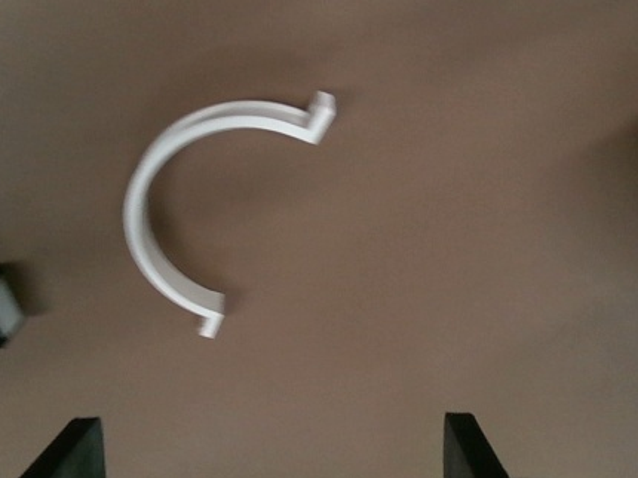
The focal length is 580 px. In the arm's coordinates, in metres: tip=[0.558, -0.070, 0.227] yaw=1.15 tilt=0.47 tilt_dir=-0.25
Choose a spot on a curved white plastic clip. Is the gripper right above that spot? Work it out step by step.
Curved white plastic clip: pixel (281, 119)
Going straight down, the gripper lands at: (262, 126)
Error right in the image ≈ 0.011 m
Error up in the image ≈ 0.003 m
Image right, in the arm's axes = (cos(yaw), sin(yaw)) = (cos(1.15), sin(1.15)) = (0.408, 0.913)
Image up, in the arm's axes = (-sin(yaw), cos(yaw)) = (-0.913, 0.408)
Move = error right × image right + error up × image up = 0.011 × (0.408, 0.913) + 0.003 × (-0.913, 0.408) = (0.002, 0.011) m
Target = tip + move = (0.558, -0.070) + (0.002, 0.011) = (0.560, -0.059) m
Length of the move = √(0.002² + 0.011²) = 0.011 m
Lined up (within 0.02 m)? 0.011 < 0.02, so yes
